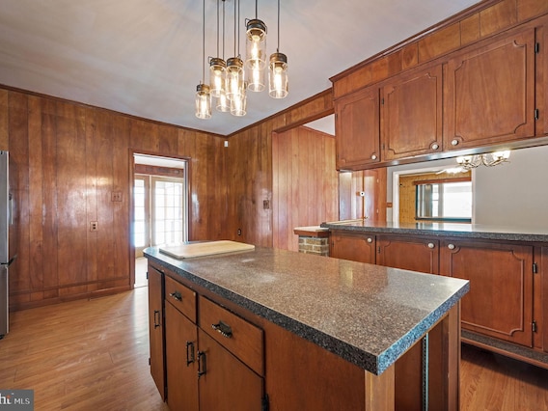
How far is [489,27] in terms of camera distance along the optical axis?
69.6 inches

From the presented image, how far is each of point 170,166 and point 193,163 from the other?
107 inches

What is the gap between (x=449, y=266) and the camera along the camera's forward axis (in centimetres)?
184

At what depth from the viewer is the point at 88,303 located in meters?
3.17

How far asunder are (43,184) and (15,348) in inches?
72.5

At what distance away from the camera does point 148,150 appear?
3868 millimetres

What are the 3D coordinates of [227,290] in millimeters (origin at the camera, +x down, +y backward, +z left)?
(272, -808, 149)

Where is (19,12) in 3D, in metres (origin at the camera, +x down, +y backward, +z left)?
(-1.36, -1.80, 1.79)

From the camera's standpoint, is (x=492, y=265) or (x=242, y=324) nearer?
(x=242, y=324)

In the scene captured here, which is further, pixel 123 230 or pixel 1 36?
pixel 123 230

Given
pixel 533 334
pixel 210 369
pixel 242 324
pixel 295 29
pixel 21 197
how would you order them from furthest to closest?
pixel 21 197
pixel 295 29
pixel 533 334
pixel 210 369
pixel 242 324

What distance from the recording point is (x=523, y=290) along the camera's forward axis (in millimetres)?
1569

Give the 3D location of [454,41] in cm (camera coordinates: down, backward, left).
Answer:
(-126, -193, -138)

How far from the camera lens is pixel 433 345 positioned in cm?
81

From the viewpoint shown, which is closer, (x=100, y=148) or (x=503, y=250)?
(x=503, y=250)

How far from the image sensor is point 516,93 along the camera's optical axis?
1.69m

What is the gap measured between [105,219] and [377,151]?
11.6 ft

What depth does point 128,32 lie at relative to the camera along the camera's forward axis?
2.00m

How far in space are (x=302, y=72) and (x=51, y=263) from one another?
12.2 feet

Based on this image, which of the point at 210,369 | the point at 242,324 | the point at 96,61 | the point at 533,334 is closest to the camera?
the point at 242,324

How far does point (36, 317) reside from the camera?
9.02ft

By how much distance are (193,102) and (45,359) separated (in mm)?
2967

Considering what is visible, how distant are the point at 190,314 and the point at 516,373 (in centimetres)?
219
